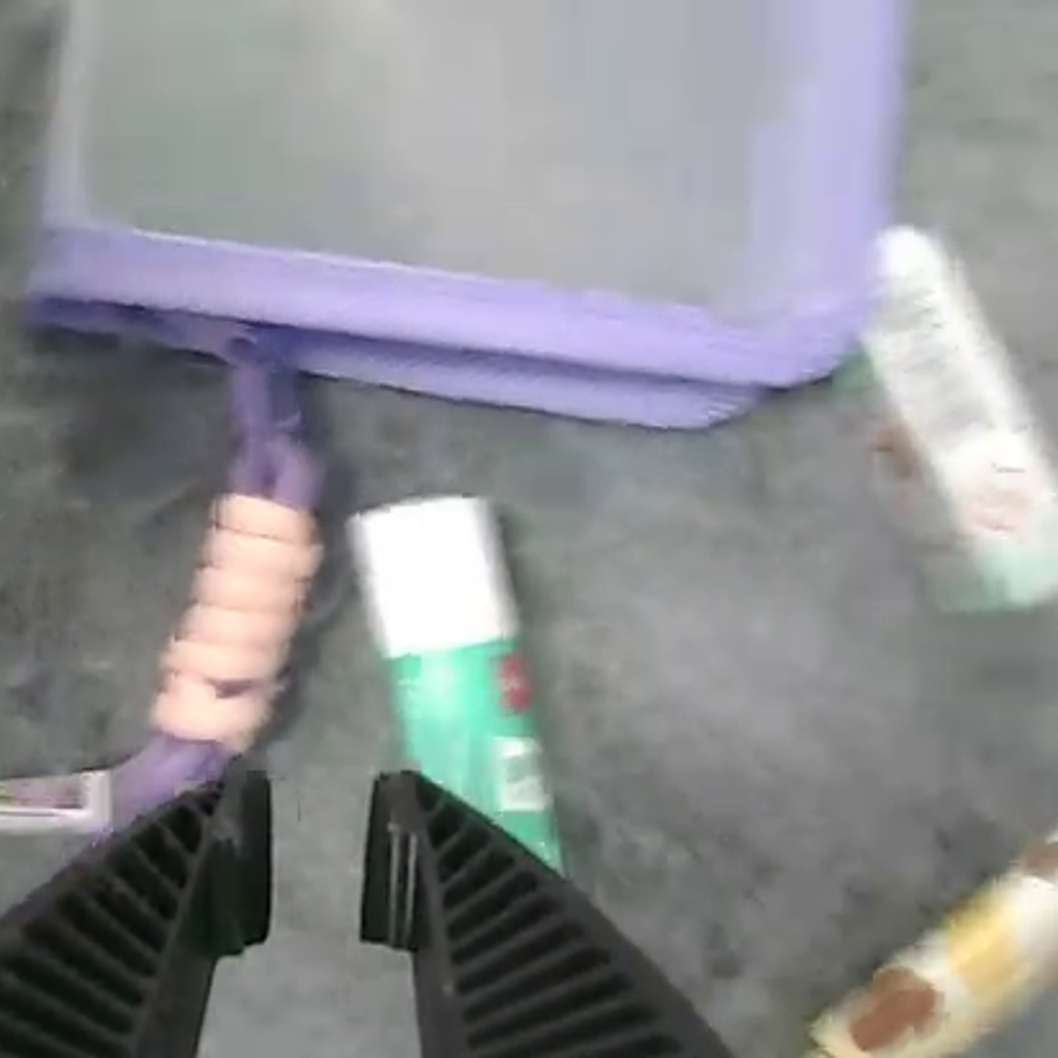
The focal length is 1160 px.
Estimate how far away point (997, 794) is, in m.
0.189
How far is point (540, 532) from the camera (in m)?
0.187
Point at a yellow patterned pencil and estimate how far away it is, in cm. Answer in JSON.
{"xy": [997, 948], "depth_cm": 17.9}
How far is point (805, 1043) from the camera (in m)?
0.186
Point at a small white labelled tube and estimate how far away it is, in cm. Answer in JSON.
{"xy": [971, 440], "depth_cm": 17.5}
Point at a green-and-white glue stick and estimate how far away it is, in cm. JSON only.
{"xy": [455, 674], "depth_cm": 16.8}
